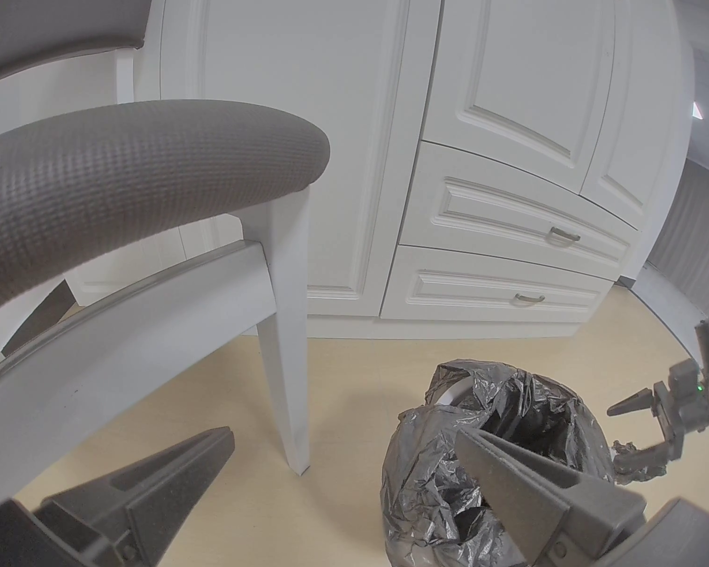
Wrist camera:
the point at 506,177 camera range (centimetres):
39
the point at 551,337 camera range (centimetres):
70
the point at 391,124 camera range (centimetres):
34
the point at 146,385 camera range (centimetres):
7
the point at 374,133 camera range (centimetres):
34
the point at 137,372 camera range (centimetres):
6
